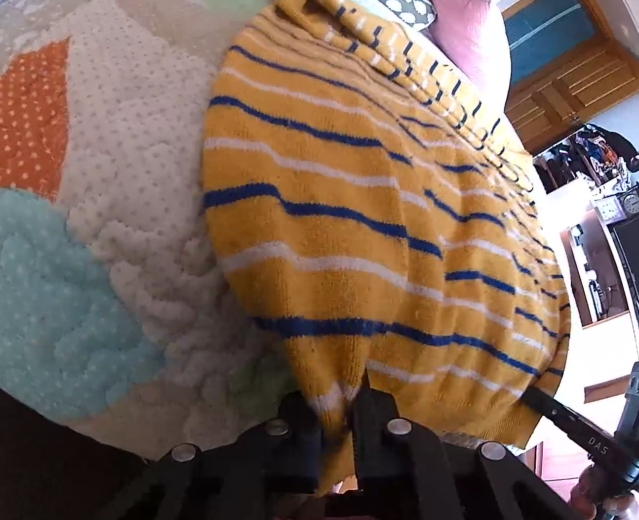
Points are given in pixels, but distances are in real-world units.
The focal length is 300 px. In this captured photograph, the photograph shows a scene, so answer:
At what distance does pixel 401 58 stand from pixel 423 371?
10.81 inches

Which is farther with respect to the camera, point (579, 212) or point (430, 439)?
point (579, 212)

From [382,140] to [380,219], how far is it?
0.153 feet

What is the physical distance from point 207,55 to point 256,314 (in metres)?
0.125

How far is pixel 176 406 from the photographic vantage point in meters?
0.101

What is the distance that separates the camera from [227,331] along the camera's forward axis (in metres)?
0.109

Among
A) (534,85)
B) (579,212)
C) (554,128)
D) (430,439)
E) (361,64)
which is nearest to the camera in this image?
(430,439)

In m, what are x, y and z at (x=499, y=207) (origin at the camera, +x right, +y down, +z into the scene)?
(0.120, -0.038, 0.177)

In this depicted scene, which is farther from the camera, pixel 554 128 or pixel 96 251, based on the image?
pixel 554 128

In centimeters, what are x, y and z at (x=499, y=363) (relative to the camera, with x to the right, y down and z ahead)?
(11.3, 6.4, 15.9)

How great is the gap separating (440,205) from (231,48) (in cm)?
14.0

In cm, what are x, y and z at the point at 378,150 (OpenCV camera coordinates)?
(2.5, -4.9, 12.6)

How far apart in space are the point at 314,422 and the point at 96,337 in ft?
0.251

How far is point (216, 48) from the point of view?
123 millimetres

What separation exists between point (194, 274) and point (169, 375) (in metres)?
0.039

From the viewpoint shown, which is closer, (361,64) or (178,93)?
(178,93)

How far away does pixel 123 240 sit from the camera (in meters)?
0.084

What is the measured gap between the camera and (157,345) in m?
0.092

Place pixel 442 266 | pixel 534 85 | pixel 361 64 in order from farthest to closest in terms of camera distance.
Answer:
pixel 534 85 → pixel 361 64 → pixel 442 266

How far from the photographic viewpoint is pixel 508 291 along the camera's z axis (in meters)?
0.159

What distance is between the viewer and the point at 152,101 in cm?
9.3

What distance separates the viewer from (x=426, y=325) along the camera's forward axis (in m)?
0.120

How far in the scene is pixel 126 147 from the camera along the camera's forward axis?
85mm
